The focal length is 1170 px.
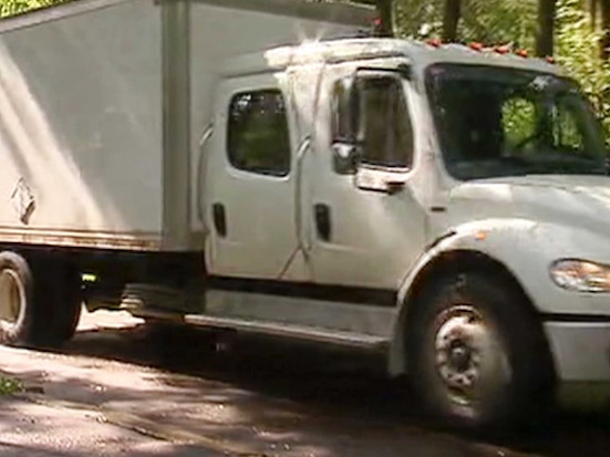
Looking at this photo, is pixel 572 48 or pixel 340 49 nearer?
pixel 340 49

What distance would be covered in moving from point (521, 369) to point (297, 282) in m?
2.42

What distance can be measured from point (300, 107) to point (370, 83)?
2.79ft

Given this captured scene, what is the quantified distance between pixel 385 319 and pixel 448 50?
2.03 metres

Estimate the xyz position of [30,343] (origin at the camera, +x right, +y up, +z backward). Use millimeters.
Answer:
(-2737, -1148, -11758)

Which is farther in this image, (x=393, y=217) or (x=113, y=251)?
(x=113, y=251)

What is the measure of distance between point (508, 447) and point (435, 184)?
6.08 feet

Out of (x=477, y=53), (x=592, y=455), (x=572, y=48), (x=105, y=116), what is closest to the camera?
(x=592, y=455)

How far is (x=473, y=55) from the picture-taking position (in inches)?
340

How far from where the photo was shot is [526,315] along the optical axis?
7.31 m

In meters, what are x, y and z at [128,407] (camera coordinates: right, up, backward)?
(-1.30, -1.33, -8.72)

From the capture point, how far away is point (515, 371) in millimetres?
7276

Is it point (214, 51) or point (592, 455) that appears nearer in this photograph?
point (592, 455)

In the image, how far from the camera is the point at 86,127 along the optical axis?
34.7ft

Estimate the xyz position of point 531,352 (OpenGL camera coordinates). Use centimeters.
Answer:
(142, -77, -725)

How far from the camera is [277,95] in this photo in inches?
367

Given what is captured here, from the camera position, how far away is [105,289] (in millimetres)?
11374

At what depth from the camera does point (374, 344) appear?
27.2 feet

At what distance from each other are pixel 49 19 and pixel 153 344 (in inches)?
138

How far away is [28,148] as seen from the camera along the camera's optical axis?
11.4m

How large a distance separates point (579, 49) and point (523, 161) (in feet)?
30.3

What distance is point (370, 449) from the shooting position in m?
7.34

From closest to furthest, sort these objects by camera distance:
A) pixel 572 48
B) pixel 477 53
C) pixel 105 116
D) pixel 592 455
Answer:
pixel 592 455 → pixel 477 53 → pixel 105 116 → pixel 572 48
